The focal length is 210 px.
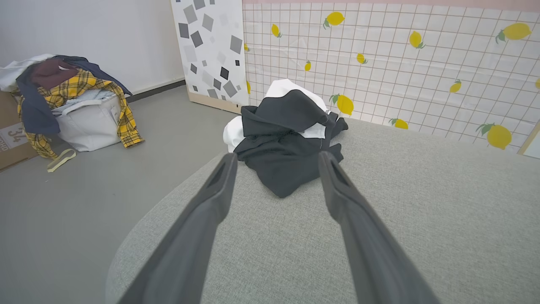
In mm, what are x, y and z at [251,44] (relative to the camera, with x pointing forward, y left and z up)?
(1047, 85, 511)

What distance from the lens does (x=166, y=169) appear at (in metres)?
0.907

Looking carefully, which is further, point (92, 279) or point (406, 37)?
point (406, 37)

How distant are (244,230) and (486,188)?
0.339 m

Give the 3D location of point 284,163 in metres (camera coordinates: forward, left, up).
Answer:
(0.306, -0.023, -0.027)

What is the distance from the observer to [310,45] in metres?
0.904

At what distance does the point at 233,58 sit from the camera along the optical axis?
113.8cm

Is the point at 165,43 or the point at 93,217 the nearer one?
the point at 93,217

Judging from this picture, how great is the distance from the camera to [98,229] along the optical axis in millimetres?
655

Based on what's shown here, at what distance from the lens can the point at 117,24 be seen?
1310 mm

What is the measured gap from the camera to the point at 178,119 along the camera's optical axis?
1315 millimetres

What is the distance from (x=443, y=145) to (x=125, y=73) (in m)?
1.793

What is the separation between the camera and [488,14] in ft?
1.911

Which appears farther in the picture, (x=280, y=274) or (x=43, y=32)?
(x=43, y=32)

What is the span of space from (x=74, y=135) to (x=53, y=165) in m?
0.160

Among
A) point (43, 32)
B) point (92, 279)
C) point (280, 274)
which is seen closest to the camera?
point (280, 274)

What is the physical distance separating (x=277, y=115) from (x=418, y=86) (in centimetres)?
72.1

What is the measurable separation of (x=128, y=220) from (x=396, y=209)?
78.1 cm

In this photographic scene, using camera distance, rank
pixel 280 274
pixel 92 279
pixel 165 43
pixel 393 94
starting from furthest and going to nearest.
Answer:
pixel 165 43, pixel 393 94, pixel 92 279, pixel 280 274

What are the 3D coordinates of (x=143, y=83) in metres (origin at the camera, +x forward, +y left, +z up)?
(1.583, 0.959, 0.473)

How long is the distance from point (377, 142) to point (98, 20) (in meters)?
1.674

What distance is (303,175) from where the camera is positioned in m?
0.300

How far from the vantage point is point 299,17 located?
0.873 metres
